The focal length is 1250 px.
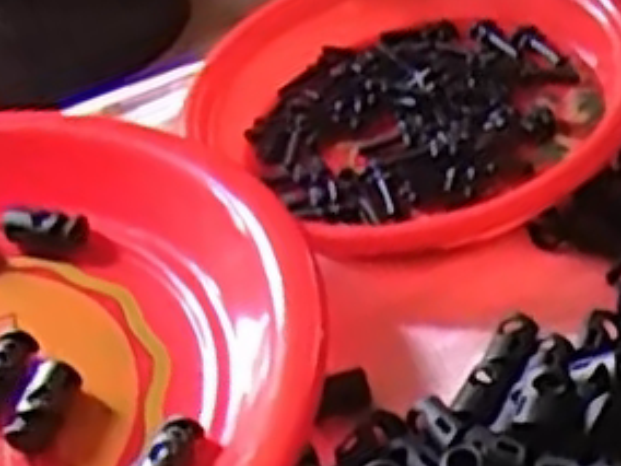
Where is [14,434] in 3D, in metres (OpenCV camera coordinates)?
(-0.082, 0.056, 0.362)

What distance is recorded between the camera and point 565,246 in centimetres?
39.5

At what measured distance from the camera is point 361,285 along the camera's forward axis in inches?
15.50

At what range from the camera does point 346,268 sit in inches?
15.51

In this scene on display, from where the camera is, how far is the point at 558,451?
319 mm

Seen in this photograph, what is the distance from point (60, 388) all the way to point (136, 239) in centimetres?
7.4

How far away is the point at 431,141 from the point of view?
429 mm

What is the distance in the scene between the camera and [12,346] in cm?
38.9

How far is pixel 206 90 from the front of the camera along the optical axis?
0.459 metres

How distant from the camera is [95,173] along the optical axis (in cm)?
44.7

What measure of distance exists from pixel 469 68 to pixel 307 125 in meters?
0.062

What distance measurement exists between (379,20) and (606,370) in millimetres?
202

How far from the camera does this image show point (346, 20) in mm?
485

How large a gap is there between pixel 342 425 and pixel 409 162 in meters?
0.112

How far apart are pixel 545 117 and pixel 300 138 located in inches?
3.49

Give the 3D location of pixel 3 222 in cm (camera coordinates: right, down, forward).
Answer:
(-10.3, -0.4, 44.2)

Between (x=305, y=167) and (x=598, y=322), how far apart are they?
0.135 meters

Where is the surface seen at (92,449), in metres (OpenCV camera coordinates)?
(-0.061, 0.061, 0.363)
